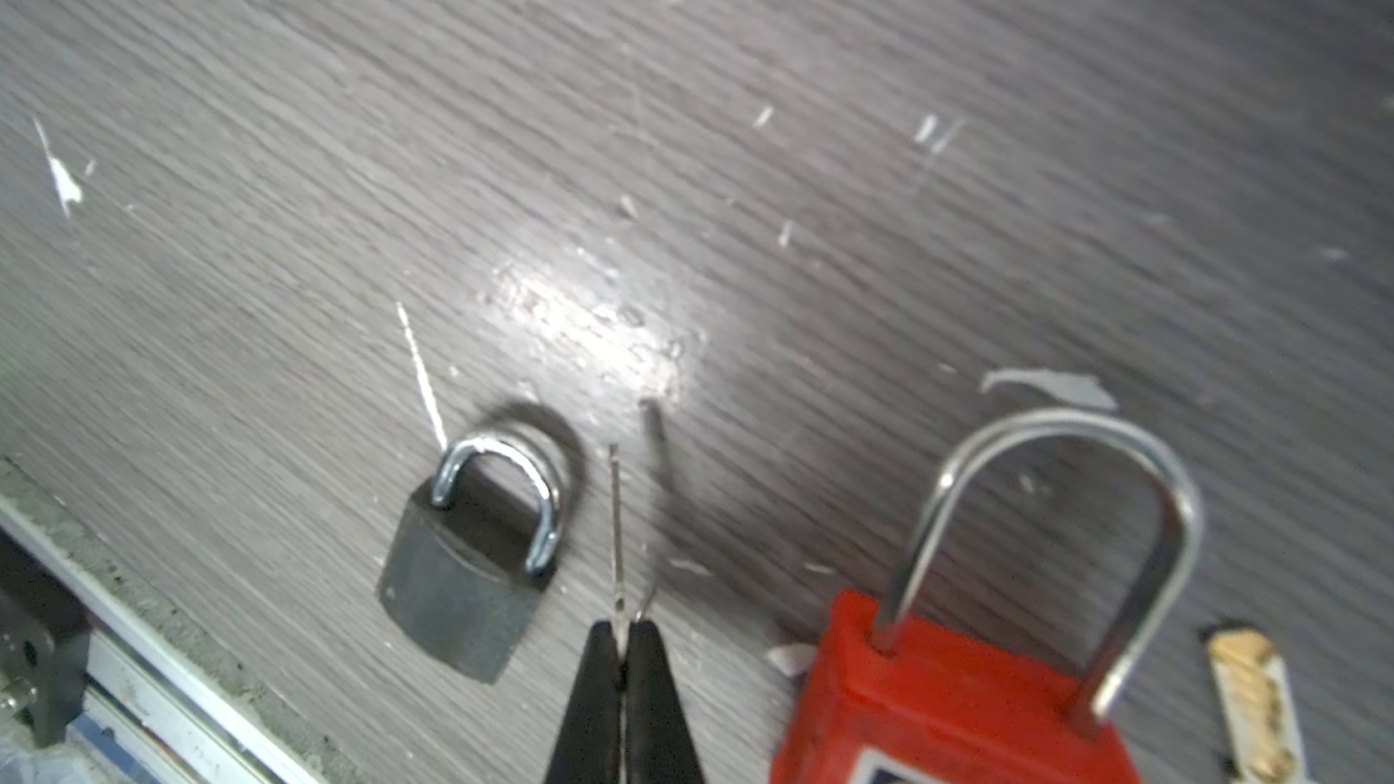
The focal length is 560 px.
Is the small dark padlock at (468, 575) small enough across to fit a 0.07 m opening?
Yes.
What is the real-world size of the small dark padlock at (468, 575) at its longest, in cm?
4.7 cm.
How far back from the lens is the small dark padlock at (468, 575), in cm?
10.5 cm.
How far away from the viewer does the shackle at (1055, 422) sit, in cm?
7.6 cm.
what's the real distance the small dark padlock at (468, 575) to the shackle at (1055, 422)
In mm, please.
98 mm.
